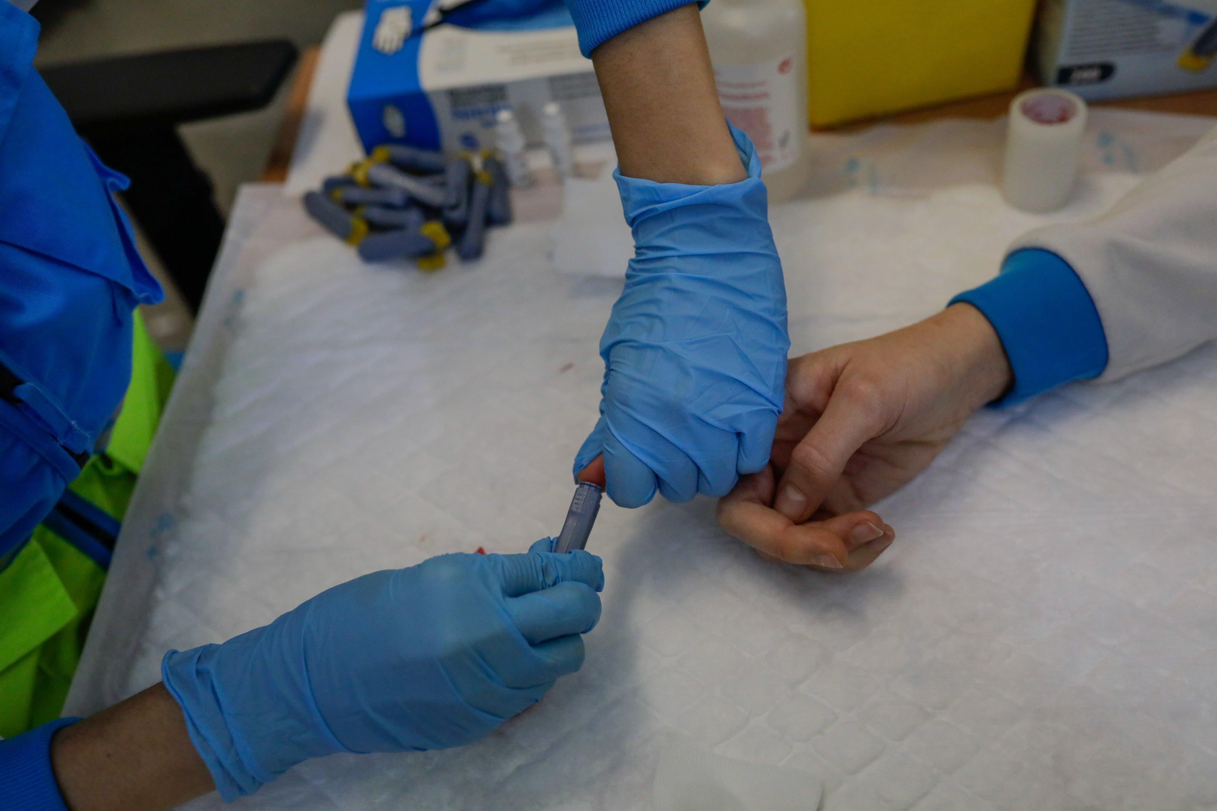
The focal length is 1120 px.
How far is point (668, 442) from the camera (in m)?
0.48
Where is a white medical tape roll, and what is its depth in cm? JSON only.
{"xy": [1043, 148], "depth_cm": 59.2}
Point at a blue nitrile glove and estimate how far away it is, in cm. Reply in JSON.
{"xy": [387, 663], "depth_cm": 44.1}
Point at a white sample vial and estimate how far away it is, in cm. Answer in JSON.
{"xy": [511, 148], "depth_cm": 69.1}
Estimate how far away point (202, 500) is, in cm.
57.1
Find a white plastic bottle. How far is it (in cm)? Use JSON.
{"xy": [558, 139], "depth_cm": 68.9}
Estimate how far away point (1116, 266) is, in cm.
52.5
